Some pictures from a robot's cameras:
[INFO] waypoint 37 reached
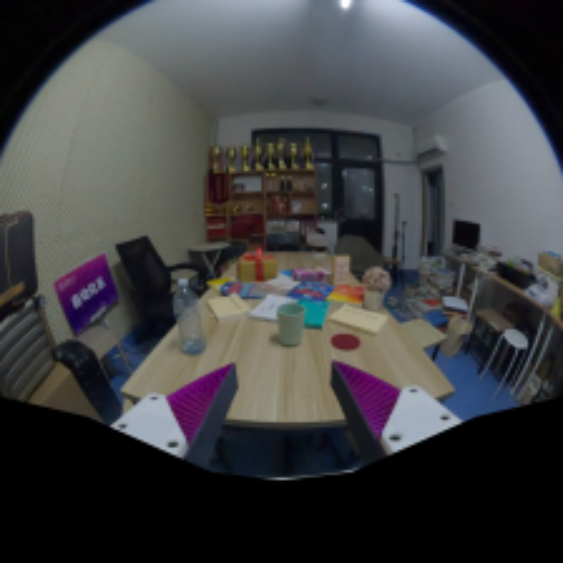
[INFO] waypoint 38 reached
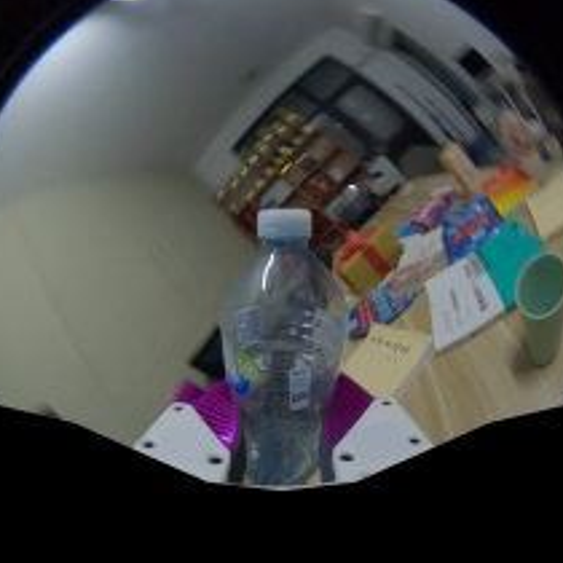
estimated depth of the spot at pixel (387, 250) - 0.65 m
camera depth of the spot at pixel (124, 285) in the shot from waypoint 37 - 1.66 m
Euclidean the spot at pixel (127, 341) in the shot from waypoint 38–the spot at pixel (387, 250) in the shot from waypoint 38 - 1.53 m
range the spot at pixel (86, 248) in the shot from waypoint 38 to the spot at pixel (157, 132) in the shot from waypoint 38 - 1.69 m
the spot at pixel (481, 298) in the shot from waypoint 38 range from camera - 0.28 m
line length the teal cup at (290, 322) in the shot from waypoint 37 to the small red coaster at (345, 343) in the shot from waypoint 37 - 0.19 m
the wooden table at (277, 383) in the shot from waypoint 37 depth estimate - 0.47 m
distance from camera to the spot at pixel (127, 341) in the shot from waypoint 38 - 1.25 m
